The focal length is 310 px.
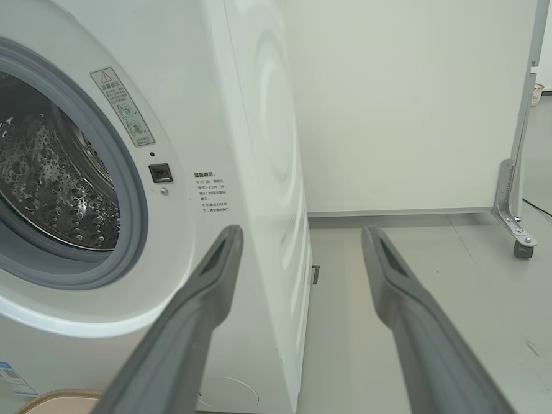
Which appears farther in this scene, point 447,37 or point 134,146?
point 447,37

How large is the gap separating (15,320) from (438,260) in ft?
2.98

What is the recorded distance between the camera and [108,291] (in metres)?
0.42

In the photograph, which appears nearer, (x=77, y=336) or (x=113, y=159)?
(x=113, y=159)

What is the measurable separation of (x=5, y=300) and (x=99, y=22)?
445 millimetres

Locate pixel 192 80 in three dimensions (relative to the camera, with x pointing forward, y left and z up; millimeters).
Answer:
(269, 72, 108)

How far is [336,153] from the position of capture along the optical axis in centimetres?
87.4

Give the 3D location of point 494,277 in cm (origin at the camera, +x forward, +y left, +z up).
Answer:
(71.4, -53.8, -17.4)

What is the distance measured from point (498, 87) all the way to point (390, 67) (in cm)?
27.2

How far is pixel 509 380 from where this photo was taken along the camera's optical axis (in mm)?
489

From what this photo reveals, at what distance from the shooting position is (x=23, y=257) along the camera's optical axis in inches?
17.25

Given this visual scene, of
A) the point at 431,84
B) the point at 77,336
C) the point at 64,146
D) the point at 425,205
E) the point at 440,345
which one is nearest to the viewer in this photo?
the point at 440,345

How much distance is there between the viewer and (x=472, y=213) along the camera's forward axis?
988mm

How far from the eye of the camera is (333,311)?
2.297 ft

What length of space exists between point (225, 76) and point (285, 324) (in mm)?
330

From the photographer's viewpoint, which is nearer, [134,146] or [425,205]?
[134,146]

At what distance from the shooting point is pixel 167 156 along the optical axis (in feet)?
1.04

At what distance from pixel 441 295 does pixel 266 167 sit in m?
0.57

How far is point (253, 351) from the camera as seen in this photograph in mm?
409

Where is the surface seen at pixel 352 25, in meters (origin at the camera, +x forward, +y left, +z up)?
(0.733, -0.177, 0.426)

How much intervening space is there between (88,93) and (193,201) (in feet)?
0.47

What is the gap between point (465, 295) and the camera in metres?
0.68

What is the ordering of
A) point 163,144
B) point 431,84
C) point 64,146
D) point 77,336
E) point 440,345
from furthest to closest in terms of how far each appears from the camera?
point 431,84, point 64,146, point 77,336, point 163,144, point 440,345
